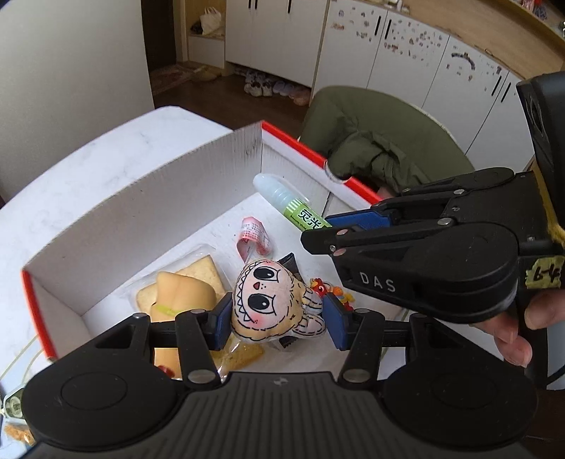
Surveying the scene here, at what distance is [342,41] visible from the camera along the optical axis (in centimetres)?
139.5

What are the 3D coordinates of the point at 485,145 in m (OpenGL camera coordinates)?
(1.296, 0.567, -1.226)

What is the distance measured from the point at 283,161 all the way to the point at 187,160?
99mm

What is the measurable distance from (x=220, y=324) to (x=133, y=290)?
7.55 inches

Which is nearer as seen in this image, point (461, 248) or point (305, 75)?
point (461, 248)

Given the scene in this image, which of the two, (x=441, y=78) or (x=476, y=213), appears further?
(x=441, y=78)

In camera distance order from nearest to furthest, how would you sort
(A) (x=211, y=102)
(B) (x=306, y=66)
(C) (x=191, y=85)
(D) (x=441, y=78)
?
1. (D) (x=441, y=78)
2. (B) (x=306, y=66)
3. (A) (x=211, y=102)
4. (C) (x=191, y=85)

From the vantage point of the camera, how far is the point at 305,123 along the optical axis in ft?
2.011

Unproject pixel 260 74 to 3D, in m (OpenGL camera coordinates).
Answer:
(-0.178, 1.451, -2.065)

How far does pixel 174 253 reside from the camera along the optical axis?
0.908 ft

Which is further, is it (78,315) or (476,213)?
(78,315)

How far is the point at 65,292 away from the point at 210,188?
187mm

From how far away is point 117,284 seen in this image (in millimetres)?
240

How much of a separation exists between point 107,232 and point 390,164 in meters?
0.522

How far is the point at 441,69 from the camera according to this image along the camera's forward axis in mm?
1119

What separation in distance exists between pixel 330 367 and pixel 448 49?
1704mm

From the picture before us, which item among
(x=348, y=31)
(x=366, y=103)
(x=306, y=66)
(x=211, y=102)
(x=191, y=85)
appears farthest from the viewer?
(x=191, y=85)

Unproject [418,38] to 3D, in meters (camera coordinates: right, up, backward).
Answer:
(0.818, 1.169, -1.078)

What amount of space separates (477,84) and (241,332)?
1746 millimetres

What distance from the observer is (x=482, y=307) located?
0.064 m

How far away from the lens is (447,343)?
7.4 cm

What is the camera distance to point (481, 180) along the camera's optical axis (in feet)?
0.396

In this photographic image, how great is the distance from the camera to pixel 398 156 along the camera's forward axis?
19.31 inches
